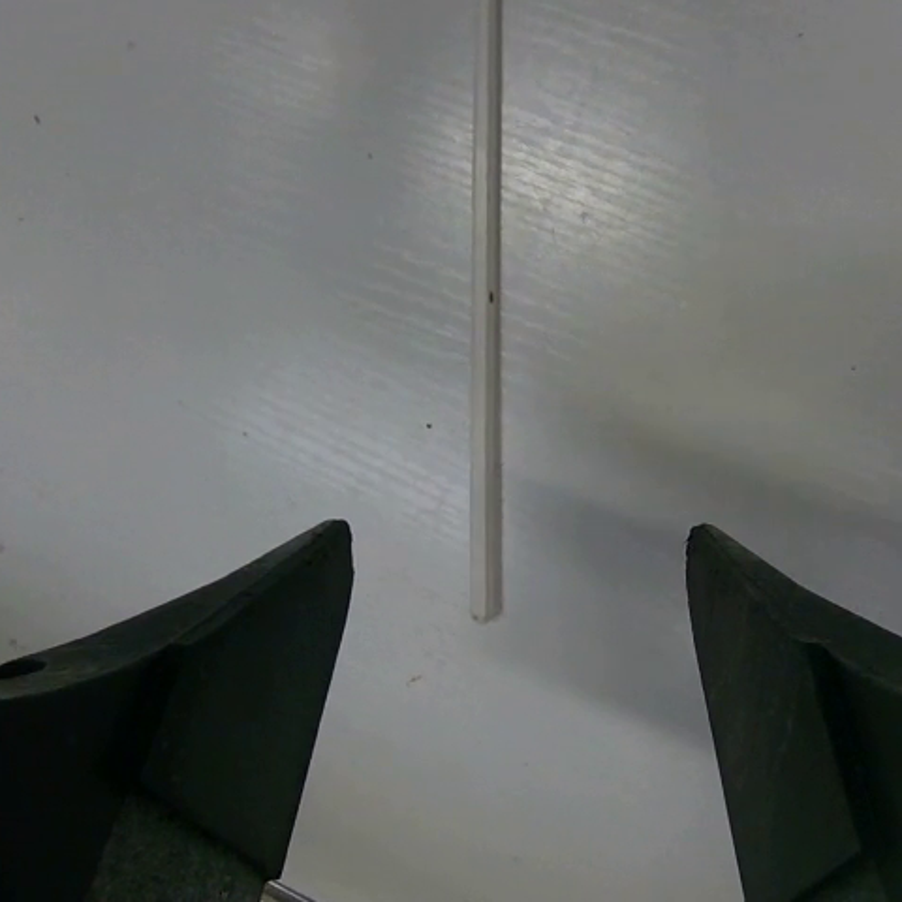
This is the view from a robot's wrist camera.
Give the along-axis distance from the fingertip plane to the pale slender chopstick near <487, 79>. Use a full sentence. Along where the gripper points, the separation between its tips and the pale slender chopstick near <487, 79> is 11.5 cm.
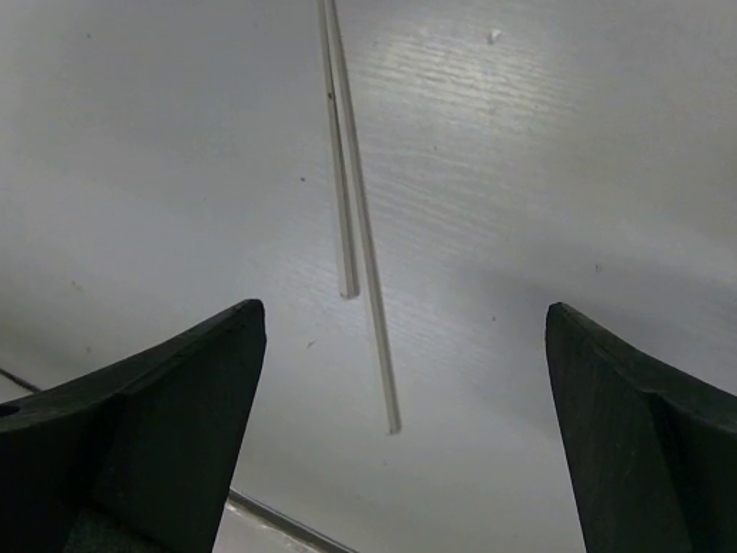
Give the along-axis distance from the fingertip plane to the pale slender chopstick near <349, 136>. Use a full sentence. Along where the gripper points, the separation between its tips and the pale slender chopstick near <349, 136> is 12.7 cm.
